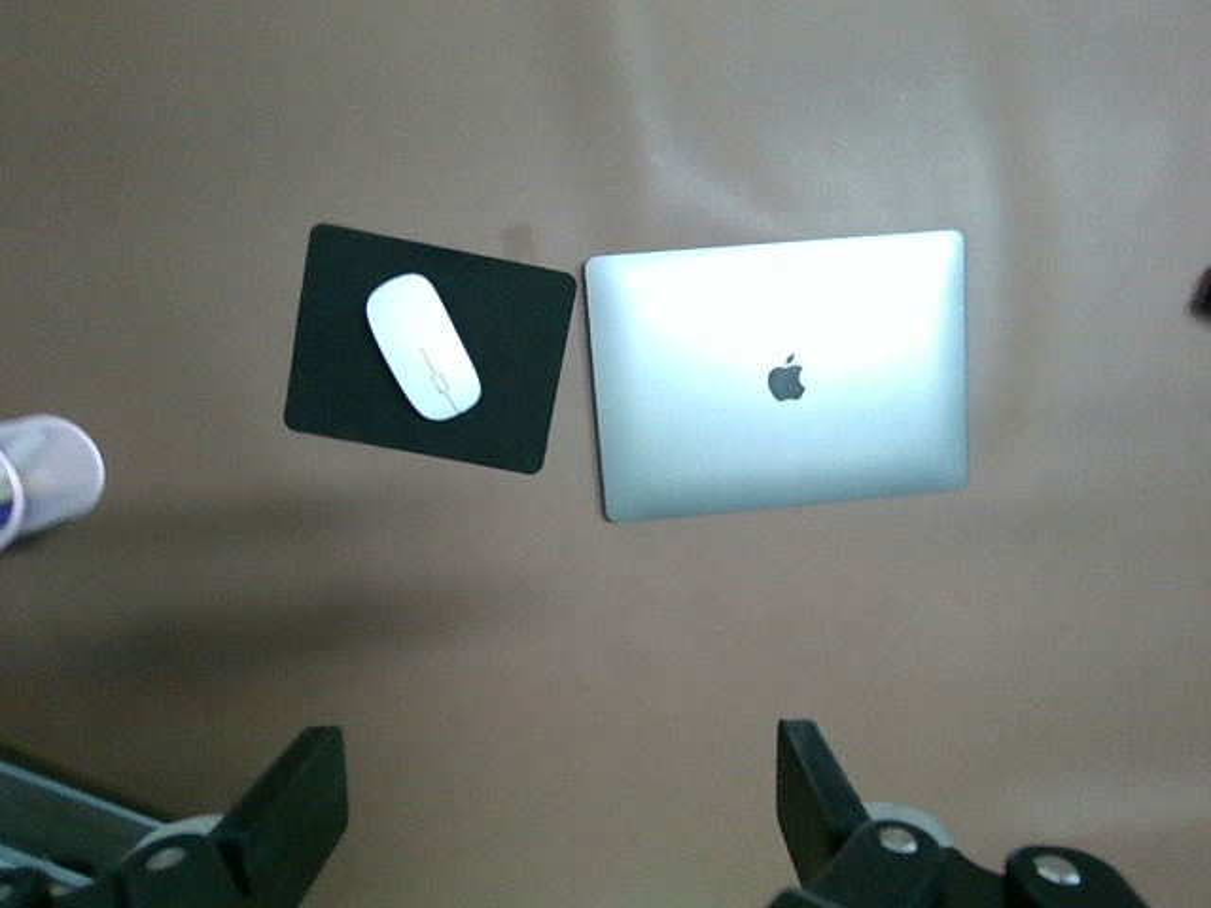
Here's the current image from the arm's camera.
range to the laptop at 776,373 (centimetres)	58.6
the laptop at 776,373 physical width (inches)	8.2
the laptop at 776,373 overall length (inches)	11.8
